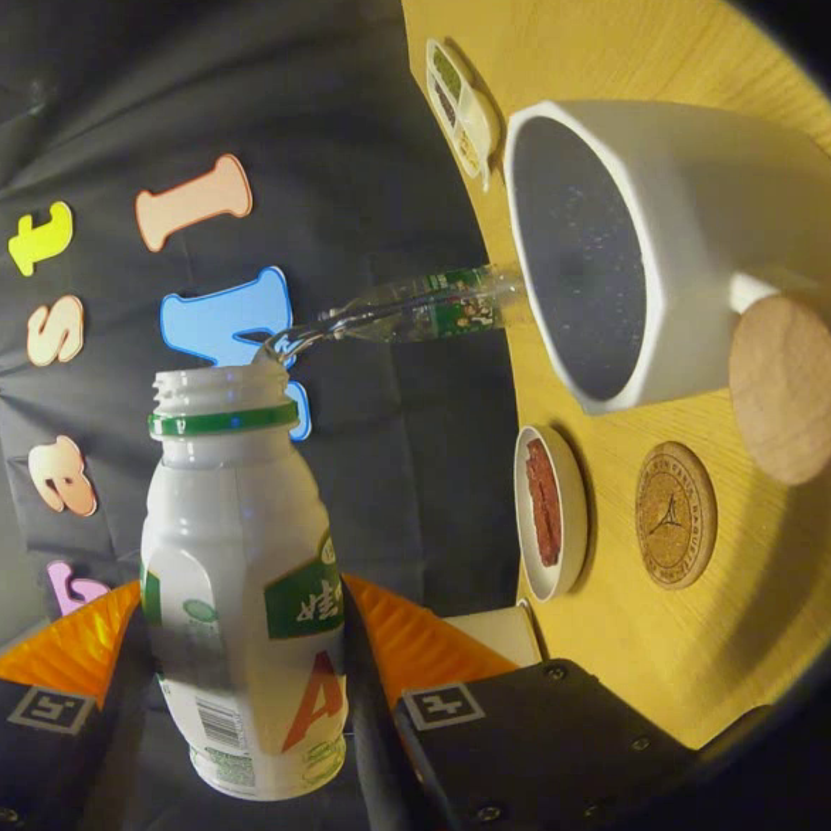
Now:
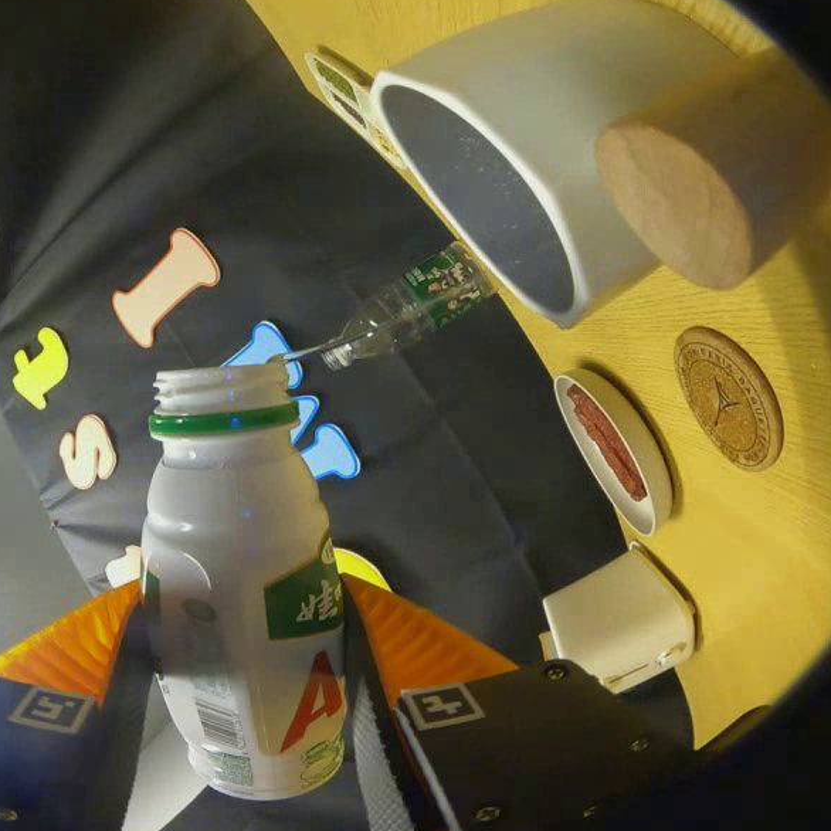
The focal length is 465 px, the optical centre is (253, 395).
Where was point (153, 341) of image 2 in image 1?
[162, 247]
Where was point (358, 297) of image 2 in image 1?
[374, 278]
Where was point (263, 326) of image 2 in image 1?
[271, 271]
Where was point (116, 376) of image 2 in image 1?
[113, 268]
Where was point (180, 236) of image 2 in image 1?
[227, 161]
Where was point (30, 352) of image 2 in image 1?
[37, 219]
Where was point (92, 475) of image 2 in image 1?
[52, 355]
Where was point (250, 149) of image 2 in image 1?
[336, 102]
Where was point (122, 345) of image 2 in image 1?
[130, 241]
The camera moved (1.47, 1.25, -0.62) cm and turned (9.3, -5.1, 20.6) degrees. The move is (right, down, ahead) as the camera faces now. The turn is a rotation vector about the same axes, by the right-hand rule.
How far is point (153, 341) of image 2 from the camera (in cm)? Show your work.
Same point in image 1: (162, 247)
Lens distortion: too large to triangulate
Depth by eye ≈ 100.7 cm
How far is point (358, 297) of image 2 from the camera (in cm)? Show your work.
Same point in image 1: (374, 278)
Lens distortion: too large to triangulate
Depth by eye ≈ 79.0 cm
